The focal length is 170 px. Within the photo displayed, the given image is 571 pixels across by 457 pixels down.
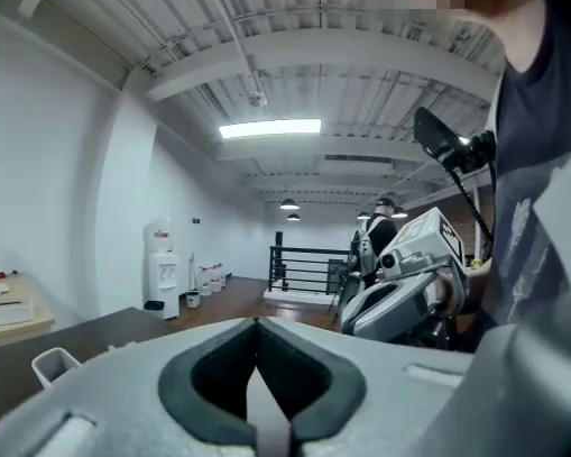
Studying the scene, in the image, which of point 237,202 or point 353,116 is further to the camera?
point 237,202

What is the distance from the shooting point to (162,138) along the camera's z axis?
6.059ft

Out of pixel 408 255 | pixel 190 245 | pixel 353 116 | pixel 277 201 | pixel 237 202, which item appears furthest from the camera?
pixel 277 201

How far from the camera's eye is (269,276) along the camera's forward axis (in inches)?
123.59

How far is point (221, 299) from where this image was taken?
2.707m

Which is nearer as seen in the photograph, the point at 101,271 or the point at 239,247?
the point at 101,271

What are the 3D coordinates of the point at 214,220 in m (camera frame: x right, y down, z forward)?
(-1.513, -0.181, 3.435)

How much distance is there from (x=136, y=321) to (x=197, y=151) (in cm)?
294.8

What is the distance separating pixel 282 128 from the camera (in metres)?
1.847

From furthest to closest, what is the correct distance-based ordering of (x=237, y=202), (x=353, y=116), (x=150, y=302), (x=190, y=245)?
1. (x=237, y=202)
2. (x=190, y=245)
3. (x=353, y=116)
4. (x=150, y=302)

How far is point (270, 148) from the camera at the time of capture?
3.047 m

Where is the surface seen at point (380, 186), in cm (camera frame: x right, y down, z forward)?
(259.8, -112.5, 437.9)

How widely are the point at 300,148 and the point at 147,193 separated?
259.4 centimetres

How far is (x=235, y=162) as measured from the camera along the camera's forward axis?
13.546ft

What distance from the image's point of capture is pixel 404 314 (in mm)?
116

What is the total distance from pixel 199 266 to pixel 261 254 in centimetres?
253.6

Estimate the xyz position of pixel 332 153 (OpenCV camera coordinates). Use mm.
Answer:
(874, -1356, 2962)

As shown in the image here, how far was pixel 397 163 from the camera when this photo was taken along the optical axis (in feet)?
11.320

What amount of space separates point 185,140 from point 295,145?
75.20 inches

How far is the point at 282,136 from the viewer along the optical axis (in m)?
3.026

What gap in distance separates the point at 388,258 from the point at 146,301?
8.257 ft

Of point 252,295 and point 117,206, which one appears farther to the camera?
point 252,295

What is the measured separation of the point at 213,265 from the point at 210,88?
3.156 meters
